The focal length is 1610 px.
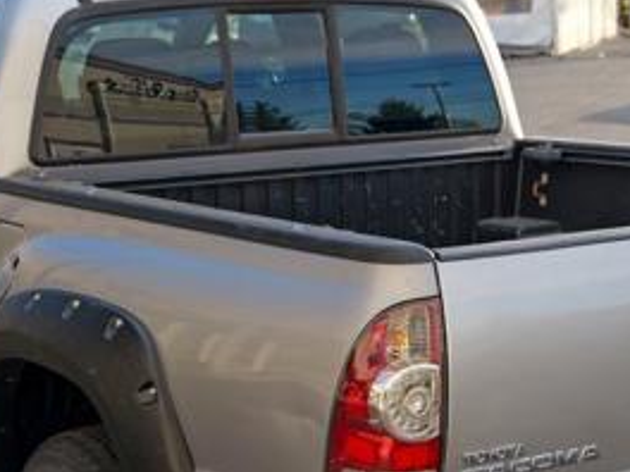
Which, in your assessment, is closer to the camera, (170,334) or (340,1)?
(170,334)

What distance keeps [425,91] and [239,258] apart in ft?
6.76

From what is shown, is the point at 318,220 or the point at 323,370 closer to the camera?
the point at 323,370

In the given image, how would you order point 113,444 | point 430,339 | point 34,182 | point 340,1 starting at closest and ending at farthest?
point 430,339 → point 113,444 → point 34,182 → point 340,1

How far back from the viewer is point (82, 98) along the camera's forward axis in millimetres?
4595

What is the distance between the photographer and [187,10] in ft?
15.6

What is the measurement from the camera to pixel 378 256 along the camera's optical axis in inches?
116

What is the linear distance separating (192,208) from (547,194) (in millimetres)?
2048

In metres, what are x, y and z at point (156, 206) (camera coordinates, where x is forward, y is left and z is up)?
(3.56, 0.35, 0.07)

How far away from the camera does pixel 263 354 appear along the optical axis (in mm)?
3145

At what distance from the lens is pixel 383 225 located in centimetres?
502

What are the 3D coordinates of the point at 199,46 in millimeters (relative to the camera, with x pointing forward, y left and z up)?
(4751, 338, 554)

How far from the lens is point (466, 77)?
17.4 feet

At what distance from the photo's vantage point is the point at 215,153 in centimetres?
479

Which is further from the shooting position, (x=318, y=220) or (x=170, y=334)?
(x=318, y=220)

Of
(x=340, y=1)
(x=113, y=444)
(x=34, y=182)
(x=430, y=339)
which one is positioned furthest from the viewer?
(x=340, y=1)

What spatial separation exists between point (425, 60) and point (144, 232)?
73.9 inches

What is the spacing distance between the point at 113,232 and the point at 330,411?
894 mm

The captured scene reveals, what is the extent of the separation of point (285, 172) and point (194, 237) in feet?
4.74

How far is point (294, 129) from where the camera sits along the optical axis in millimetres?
4919

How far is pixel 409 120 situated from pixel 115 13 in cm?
105

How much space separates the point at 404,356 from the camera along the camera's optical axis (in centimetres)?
295

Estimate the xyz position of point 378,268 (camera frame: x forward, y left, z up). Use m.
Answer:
(2.95, -0.12, -0.06)
